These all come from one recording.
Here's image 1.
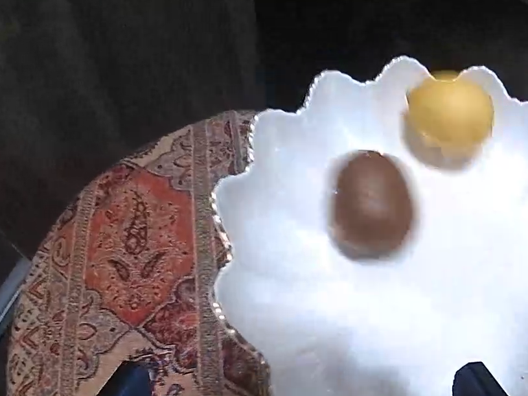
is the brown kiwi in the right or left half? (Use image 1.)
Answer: Right
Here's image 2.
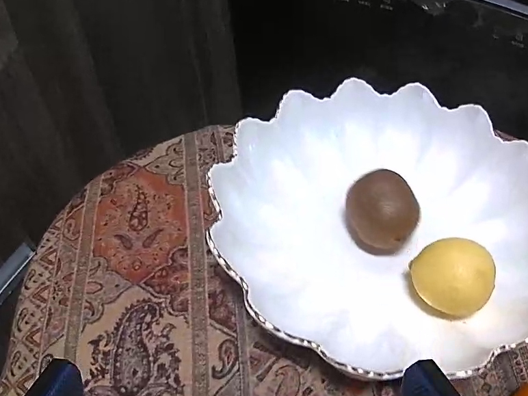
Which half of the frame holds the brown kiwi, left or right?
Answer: Right
